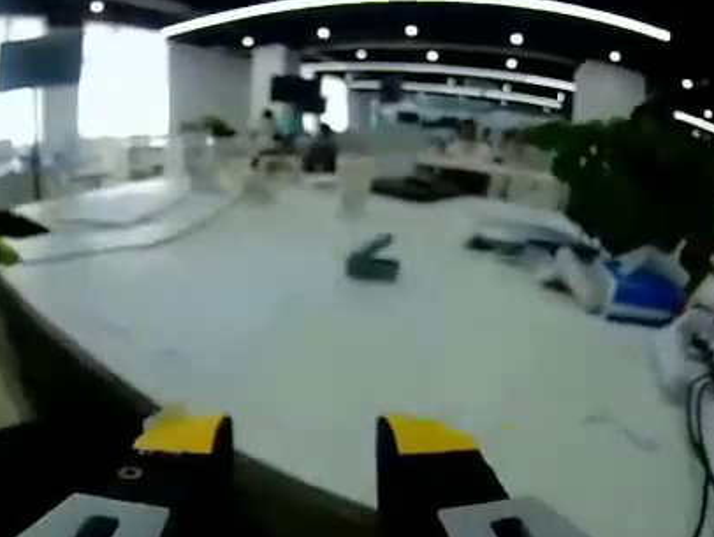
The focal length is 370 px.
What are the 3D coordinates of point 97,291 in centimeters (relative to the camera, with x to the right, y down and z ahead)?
(-29.5, 3.0, 35.5)

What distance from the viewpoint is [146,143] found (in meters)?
4.167

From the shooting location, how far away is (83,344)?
260mm

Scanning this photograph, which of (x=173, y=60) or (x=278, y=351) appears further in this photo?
(x=173, y=60)

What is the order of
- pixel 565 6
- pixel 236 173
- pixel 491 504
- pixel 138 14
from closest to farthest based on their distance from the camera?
1. pixel 491 504
2. pixel 236 173
3. pixel 565 6
4. pixel 138 14

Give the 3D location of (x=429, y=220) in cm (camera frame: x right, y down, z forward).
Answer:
(16.6, -10.5, 83.0)

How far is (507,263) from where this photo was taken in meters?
0.592

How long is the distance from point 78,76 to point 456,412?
8.211ft

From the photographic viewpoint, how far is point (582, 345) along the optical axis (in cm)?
34.6

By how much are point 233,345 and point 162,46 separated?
19.231 ft

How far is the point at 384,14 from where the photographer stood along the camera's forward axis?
463.3 cm

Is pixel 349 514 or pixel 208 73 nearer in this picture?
pixel 349 514

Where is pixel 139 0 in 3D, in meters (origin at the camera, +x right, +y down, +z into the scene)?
(-2.592, -3.386, 3.214)

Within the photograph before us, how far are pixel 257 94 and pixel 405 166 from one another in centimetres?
536.2

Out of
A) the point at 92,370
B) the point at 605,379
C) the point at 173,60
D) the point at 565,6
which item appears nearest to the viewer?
the point at 92,370

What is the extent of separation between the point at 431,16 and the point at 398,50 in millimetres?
1073

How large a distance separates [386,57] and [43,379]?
21.263 ft

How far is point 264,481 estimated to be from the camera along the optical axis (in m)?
0.191

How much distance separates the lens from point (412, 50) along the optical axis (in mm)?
5438

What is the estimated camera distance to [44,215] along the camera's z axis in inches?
25.27

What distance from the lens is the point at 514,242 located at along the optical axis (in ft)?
2.066

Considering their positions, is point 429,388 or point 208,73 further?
point 208,73

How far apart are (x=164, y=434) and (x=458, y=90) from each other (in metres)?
6.506
